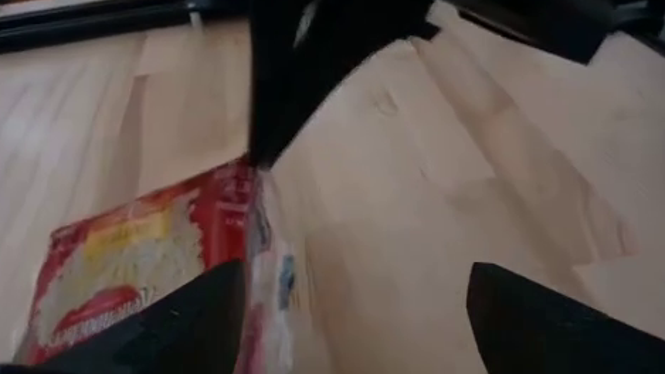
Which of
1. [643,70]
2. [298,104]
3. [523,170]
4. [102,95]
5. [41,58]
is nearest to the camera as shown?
[298,104]

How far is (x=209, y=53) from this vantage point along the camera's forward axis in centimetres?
48.3

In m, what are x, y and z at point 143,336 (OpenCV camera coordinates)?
(-0.028, 0.022, 0.067)

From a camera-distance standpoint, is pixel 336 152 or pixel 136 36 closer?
pixel 336 152

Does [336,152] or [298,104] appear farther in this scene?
[336,152]

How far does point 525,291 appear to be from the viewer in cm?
8.6

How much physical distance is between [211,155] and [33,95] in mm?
237

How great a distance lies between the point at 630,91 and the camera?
37.0cm

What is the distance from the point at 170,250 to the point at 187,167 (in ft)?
0.552

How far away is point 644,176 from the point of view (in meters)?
0.296

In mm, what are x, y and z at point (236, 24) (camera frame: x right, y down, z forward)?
(-112, -188, 535)

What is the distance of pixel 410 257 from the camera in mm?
262

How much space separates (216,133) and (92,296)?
0.199m

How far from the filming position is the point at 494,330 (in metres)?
0.093

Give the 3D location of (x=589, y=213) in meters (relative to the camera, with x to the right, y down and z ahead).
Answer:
(0.154, 0.016, 0.277)

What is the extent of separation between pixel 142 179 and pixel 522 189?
10.45 inches

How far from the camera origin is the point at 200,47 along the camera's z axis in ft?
1.630

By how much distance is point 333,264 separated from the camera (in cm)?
26.3

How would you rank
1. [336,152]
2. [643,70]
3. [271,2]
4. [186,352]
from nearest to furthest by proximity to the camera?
[186,352], [271,2], [336,152], [643,70]

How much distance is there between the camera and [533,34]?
14.9cm

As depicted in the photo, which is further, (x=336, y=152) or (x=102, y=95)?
(x=102, y=95)

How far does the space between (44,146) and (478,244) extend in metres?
0.352

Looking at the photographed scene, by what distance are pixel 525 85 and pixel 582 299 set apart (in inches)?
8.37
